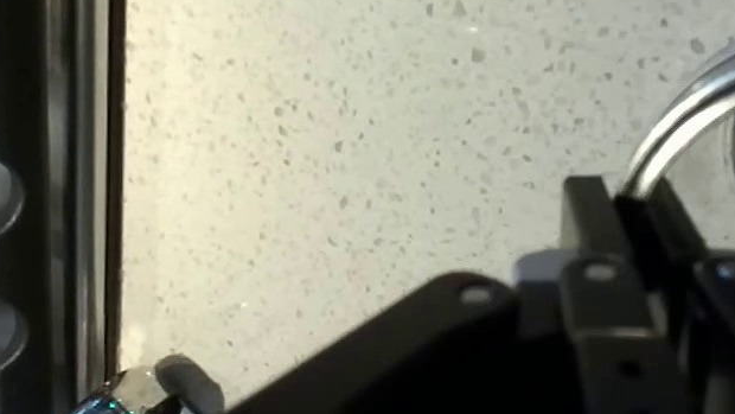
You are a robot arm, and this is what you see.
In the actual world, the spot at pixel (193, 352) is how far from the spot at pixel (163, 313)?
Answer: Around 0.020 m.
Give me the range from the camera to the spot at pixel (248, 332).
Answer: Around 0.343 m.
Distance of the spot at pixel (163, 313) from the lens?
Answer: Around 0.366 m.
How far is the spot at pixel (528, 299) away from the spot at pixel (199, 102)?
Answer: Around 0.207 m.
Say which is nearer to the lens: the spot at pixel (193, 352) or the spot at pixel (528, 299).
Answer: The spot at pixel (528, 299).
I need to know which is nearer the camera, the spot at pixel (199, 102) or the spot at pixel (571, 19).
Answer: The spot at pixel (571, 19).
